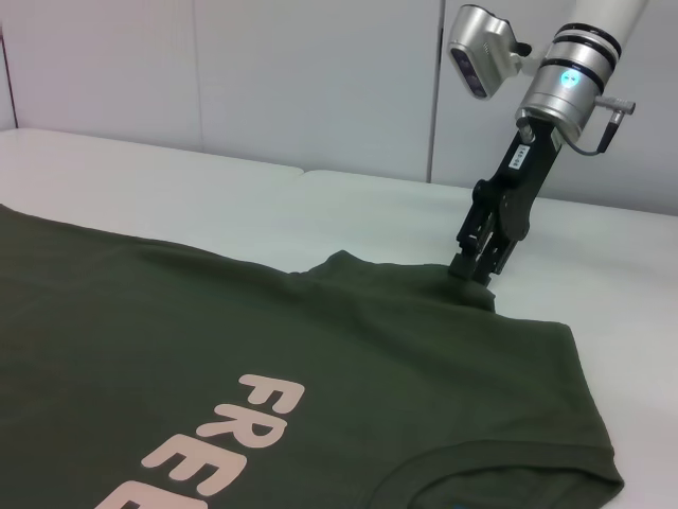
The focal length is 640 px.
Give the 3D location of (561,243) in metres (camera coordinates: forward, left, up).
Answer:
(0.667, -0.237, 0.016)

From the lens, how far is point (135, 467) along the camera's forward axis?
34.5 centimetres

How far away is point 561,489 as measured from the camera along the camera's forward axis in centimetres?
33.3

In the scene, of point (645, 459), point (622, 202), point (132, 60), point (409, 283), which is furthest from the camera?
point (132, 60)

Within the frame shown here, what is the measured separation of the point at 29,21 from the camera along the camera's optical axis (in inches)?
40.23

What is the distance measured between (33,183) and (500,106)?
591mm

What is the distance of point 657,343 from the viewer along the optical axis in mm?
478

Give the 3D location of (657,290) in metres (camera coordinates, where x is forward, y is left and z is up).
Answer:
(0.564, -0.282, -0.027)

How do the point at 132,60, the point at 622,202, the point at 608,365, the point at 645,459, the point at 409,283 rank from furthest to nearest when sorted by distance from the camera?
the point at 132,60 > the point at 622,202 > the point at 409,283 > the point at 608,365 > the point at 645,459

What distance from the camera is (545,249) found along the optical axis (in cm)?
65.0

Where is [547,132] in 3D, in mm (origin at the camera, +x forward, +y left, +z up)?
(525, -174, 103)

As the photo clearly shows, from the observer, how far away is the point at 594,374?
0.44 meters

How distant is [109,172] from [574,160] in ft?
1.97

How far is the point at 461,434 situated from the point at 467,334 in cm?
11.5

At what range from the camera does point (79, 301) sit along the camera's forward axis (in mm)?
523

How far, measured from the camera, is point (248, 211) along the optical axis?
74.0 cm

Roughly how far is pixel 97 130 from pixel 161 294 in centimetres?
61.5

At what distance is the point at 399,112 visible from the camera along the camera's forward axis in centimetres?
85.7

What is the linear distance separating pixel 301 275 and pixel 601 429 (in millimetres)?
282

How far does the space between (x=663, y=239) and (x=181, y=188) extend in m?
0.56

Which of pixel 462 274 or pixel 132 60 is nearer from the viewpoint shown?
pixel 462 274

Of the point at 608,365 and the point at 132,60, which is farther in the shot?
the point at 132,60

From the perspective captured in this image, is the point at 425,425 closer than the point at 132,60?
Yes
